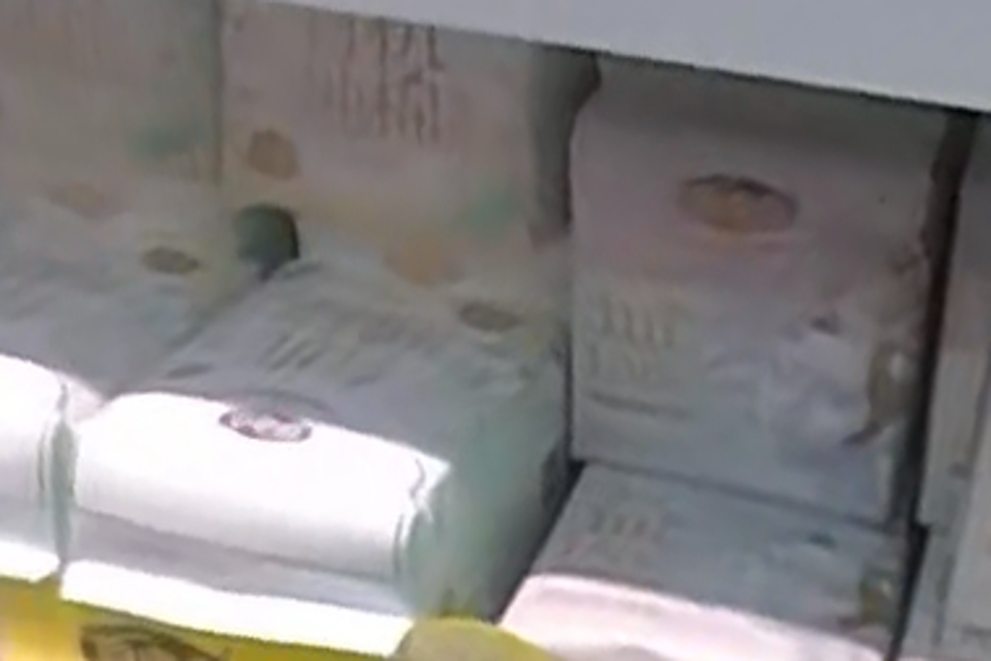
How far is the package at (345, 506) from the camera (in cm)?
44.4
